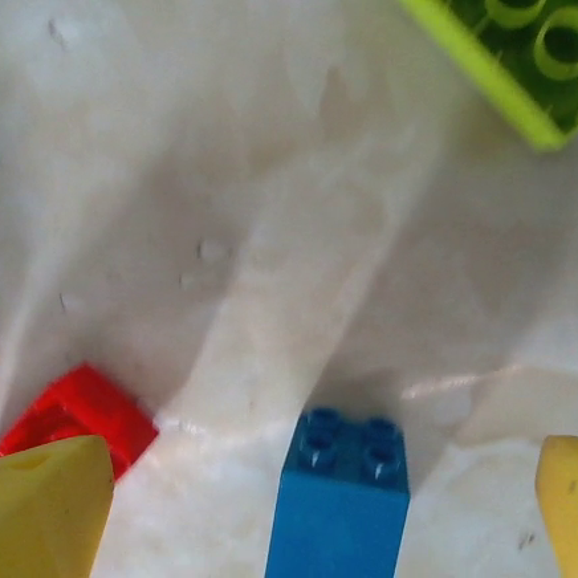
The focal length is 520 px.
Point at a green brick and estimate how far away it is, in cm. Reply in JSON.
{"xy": [544, 20], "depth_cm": 11.6}
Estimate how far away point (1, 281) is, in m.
0.159
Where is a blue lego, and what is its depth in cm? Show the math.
Position in the image: (344, 495)
Edge pixels: (280, 490), (405, 510)
Size in the image = sqrt((405 - 280)^2 + (510 - 490)^2) = 127 px
Physical size ≈ 3.1 cm
Depth = focal length * physical size / size in the image = 520 * 3.1 / 127 = 12.7 cm
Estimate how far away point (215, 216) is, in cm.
14.9
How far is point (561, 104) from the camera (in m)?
0.115
